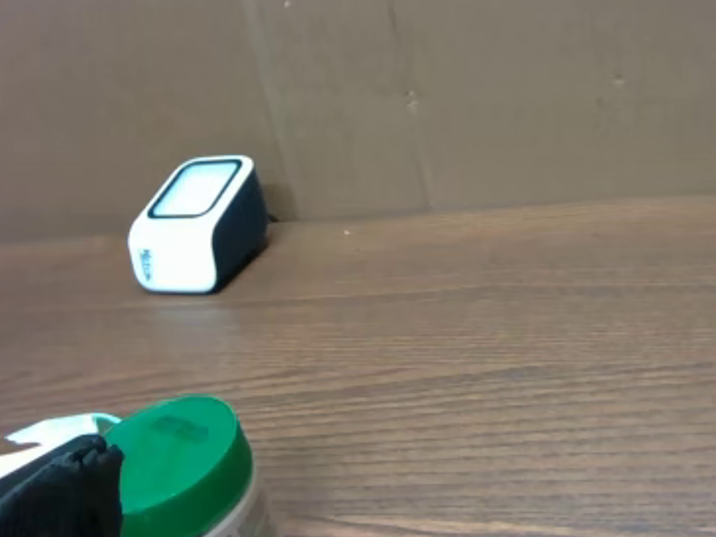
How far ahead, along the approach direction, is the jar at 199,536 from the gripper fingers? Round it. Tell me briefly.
4 inches ahead.
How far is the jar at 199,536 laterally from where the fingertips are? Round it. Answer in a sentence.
That's 4 inches to the left.
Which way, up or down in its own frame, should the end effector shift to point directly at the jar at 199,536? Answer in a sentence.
Move the gripper down.
